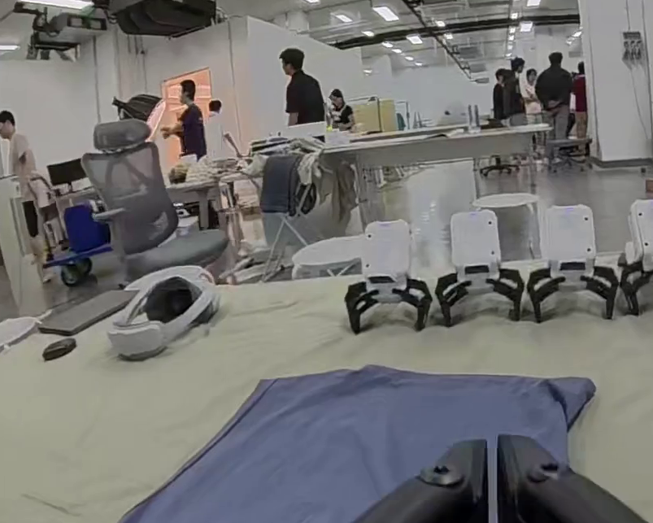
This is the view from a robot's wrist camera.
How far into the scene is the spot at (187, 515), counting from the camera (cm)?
Roughly 45.6 cm.

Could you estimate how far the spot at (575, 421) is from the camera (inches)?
17.5 in or so.

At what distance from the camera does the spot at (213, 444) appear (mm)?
Maybe 584 mm.

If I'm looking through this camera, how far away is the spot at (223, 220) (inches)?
118.1 in.

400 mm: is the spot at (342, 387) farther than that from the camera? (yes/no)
Yes

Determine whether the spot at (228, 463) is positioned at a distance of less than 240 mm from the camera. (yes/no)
No

